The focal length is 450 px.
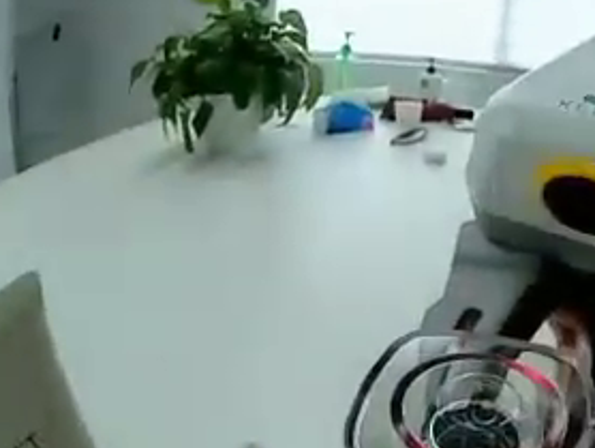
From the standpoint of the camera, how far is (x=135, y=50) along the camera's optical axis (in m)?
2.717

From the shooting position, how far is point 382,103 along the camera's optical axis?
1.485 meters

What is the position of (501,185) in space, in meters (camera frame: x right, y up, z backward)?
(0.051, 0.011, -0.107)

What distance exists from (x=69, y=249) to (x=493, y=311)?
57.4 centimetres

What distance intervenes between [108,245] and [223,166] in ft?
1.147

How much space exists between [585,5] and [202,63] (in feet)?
6.317

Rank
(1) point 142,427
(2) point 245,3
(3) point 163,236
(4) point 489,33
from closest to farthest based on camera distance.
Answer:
(1) point 142,427, (3) point 163,236, (2) point 245,3, (4) point 489,33

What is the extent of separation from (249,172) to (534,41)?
180.1 cm

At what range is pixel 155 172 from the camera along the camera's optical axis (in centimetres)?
86.8

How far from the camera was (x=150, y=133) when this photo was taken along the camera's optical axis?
1.273 m

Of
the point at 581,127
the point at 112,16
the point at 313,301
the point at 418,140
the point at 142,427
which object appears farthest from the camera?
the point at 112,16

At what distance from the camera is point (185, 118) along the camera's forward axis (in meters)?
0.886

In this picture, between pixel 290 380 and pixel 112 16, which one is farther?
pixel 112 16

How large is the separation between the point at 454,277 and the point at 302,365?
21.1 cm

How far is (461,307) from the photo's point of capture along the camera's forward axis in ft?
0.461

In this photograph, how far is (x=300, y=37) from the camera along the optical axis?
947mm

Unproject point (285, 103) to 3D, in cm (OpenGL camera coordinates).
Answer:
(-3.5, 25.0, -94.2)

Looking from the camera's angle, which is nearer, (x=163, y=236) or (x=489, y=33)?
(x=163, y=236)

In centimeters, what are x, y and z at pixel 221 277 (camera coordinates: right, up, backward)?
(-8.0, -5.2, -46.4)

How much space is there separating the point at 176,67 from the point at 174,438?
2.537ft

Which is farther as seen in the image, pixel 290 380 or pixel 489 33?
pixel 489 33

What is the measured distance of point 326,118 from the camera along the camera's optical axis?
1.132 m

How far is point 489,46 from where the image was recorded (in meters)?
2.000
